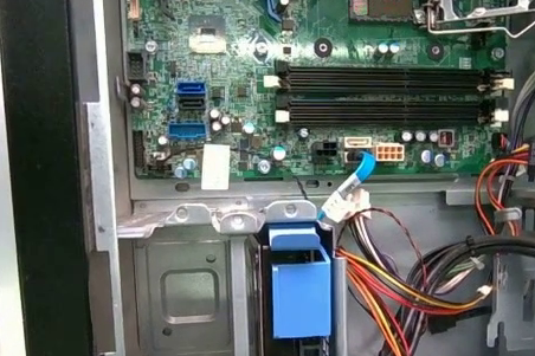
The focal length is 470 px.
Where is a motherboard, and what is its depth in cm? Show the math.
Location: (287, 54)
Endpoints: (127, 61), (503, 61)
Size in the image = 503 - 127 = 376 px
True size ≈ 24.0 cm
Distance from the camera = focal length * true size / size in the image = 470 * 24.0 / 376 = 30.0 cm
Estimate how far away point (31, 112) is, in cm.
12.9
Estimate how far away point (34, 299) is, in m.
0.134
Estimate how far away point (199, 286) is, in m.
0.310
